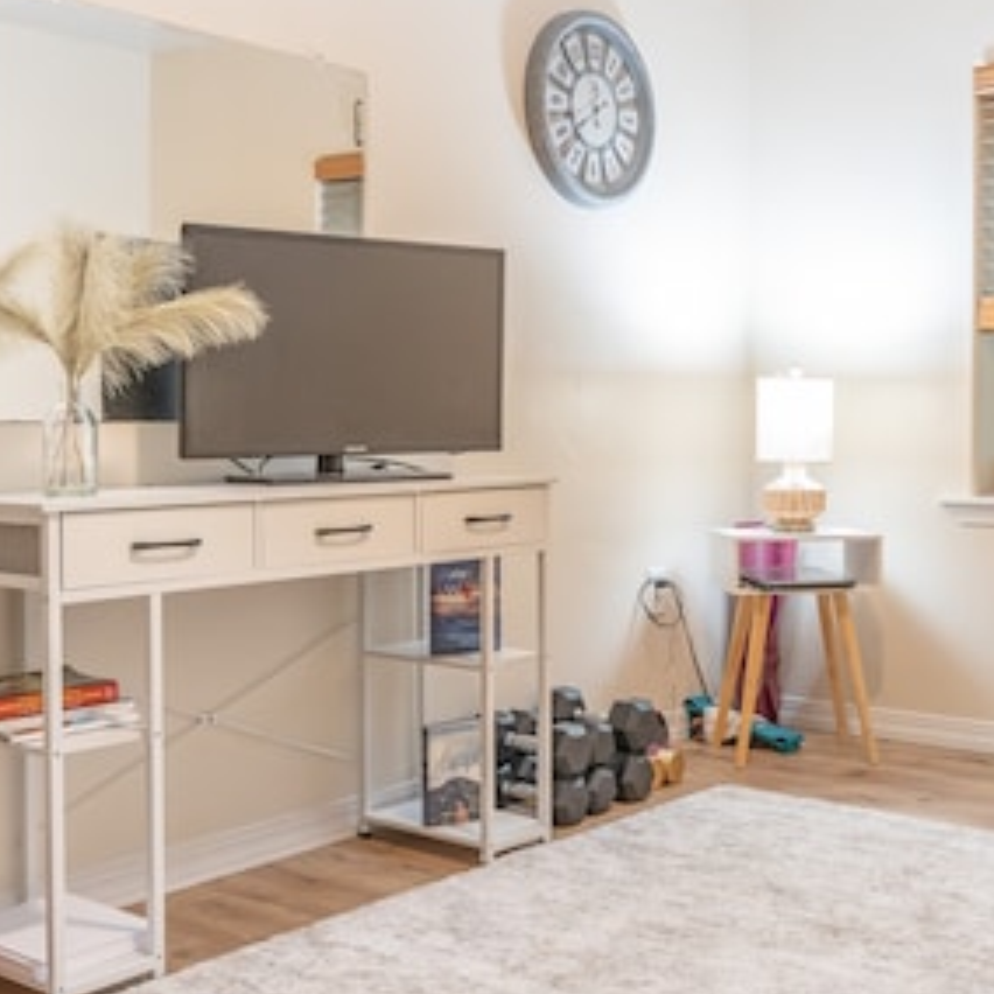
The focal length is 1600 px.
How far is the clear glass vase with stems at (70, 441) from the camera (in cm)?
294.5
